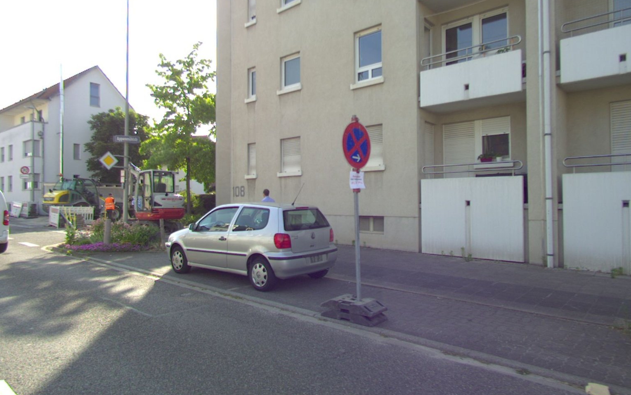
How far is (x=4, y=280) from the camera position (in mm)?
7982

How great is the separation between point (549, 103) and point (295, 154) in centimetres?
752

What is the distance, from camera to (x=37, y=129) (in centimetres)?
3431

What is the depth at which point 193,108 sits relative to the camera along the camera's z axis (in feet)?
77.2

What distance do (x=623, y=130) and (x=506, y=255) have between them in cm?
356

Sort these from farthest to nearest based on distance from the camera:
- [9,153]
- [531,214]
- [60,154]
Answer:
1. [9,153]
2. [60,154]
3. [531,214]

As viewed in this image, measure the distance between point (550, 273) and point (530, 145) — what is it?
2.62 meters

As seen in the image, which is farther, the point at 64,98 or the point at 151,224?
the point at 64,98

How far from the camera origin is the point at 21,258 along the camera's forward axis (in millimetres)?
11607

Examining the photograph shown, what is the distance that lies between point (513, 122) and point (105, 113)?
3841cm

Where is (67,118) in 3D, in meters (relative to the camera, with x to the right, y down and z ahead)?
(-22.06, -6.81, 36.24)

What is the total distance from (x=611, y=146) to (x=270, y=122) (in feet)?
31.8

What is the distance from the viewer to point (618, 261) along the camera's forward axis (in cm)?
788

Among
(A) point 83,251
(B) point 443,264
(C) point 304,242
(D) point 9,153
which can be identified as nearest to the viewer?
(C) point 304,242

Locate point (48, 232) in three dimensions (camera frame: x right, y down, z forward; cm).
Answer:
(-1431, 181, 2191)

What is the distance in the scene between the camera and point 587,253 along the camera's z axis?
26.9ft

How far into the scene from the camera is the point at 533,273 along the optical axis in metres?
8.67

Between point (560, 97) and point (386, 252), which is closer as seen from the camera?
point (560, 97)

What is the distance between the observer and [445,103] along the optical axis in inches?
398

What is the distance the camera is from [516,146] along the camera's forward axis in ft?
33.5

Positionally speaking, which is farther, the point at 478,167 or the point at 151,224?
the point at 151,224

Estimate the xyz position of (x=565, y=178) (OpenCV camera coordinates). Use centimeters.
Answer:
(507, -38, 844)

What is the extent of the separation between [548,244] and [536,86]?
3.26 m
